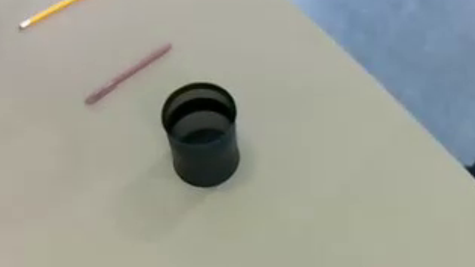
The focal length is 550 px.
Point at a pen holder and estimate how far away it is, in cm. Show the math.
Location: (199, 110)
Edge pixels: (197, 83), (203, 185)
Size in pixels = √((203 − 197)² + (185 − 83)²) = 102 px
True size ≈ 11.9 cm
Distance = focal length × true size ÷ size in pixels = 550 × 11.9 ÷ 102 = 64.2 cm
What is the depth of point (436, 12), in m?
2.019
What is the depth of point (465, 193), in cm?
65.0
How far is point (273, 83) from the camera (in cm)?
71.4
